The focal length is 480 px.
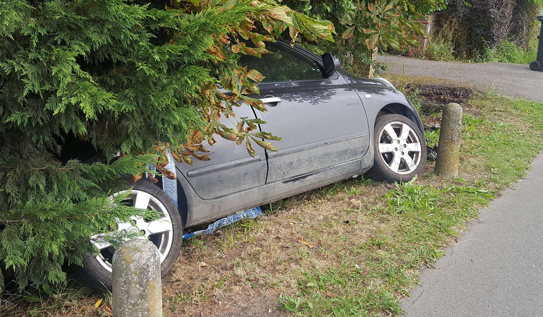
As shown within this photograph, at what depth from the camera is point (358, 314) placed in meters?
3.02

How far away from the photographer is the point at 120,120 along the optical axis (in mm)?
2521

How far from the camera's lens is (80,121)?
2.24 meters

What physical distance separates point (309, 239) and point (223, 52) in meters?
1.84

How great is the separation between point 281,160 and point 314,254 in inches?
32.3

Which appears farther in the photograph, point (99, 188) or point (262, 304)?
point (262, 304)

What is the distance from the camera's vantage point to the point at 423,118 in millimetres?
7712

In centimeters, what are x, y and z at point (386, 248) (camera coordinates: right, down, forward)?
(91, 71, 384)

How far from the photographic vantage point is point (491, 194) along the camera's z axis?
502 centimetres

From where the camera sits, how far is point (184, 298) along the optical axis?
320cm

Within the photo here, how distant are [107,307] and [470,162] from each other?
4586 mm

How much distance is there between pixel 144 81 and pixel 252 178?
1.67 meters

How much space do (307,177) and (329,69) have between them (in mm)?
1063

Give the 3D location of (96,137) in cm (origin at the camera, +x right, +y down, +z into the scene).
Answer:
(-93, -11, 257)

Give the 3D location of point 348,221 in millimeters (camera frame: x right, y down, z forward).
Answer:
(684, 561, 4331)

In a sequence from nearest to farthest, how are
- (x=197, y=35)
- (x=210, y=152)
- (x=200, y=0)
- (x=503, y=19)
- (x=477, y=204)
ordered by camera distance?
(x=197, y=35) → (x=200, y=0) → (x=210, y=152) → (x=477, y=204) → (x=503, y=19)

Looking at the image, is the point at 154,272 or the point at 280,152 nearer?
the point at 154,272

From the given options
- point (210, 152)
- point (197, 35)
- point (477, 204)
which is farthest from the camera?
point (477, 204)

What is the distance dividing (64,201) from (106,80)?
61 centimetres

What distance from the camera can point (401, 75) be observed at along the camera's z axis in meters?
11.1

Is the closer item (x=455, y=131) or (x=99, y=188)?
(x=99, y=188)

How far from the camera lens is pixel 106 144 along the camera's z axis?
2591 mm

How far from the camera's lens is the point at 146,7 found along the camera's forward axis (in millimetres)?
2319
